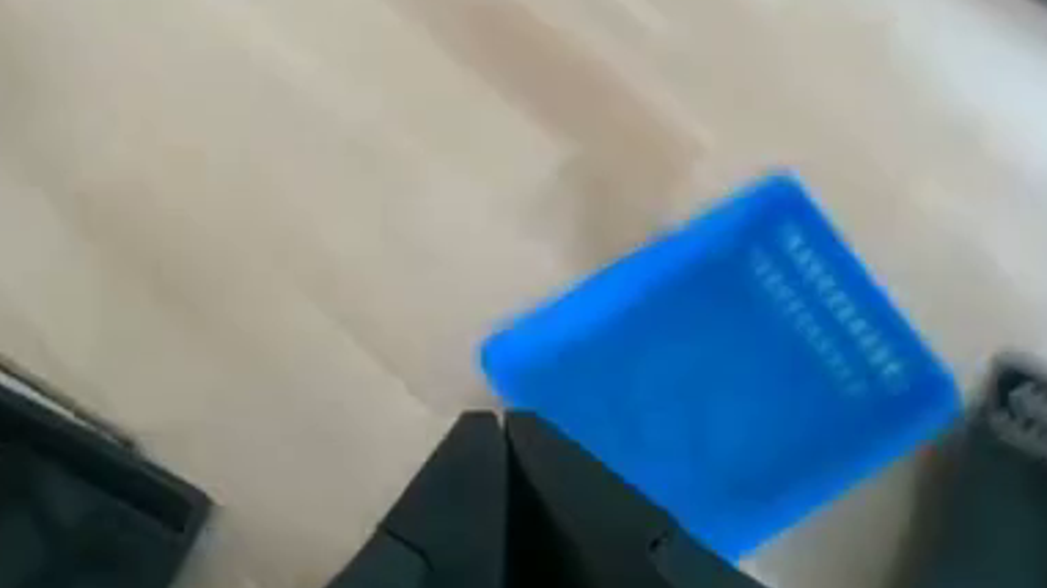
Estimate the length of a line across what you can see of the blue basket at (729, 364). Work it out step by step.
True span ~ 11.5 cm
Edge pixels: (640, 252), (804, 512)
Span in pixels = sqrt((804 - 640)**2 + (512 - 252)**2) = 307 px
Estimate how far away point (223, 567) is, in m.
0.363
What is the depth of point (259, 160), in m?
0.424
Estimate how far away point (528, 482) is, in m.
0.083
